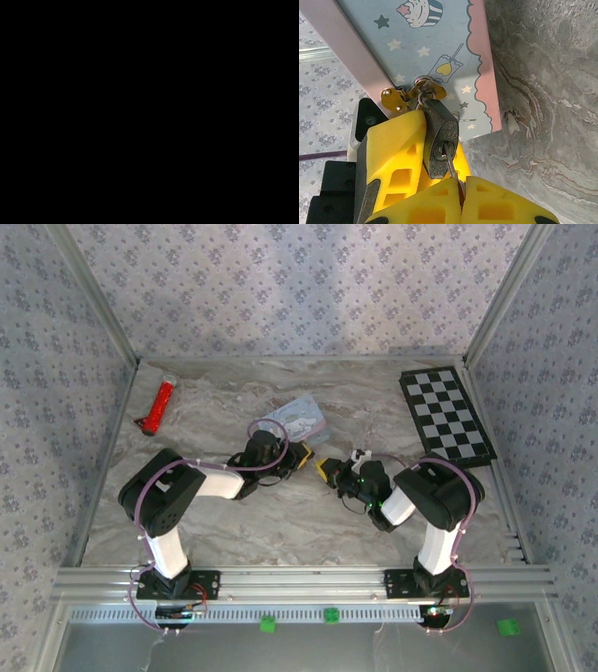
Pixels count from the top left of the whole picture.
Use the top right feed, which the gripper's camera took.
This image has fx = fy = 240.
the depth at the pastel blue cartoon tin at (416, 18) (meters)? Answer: 0.108 meters
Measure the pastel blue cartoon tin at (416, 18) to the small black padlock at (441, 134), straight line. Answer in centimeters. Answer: 5.6 centimeters
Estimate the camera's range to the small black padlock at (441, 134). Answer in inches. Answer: 4.4 inches
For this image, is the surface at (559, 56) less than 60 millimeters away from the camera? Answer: nope
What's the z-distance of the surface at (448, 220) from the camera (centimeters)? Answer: 6.4 centimeters
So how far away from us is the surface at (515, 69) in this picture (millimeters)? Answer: 169 millimeters
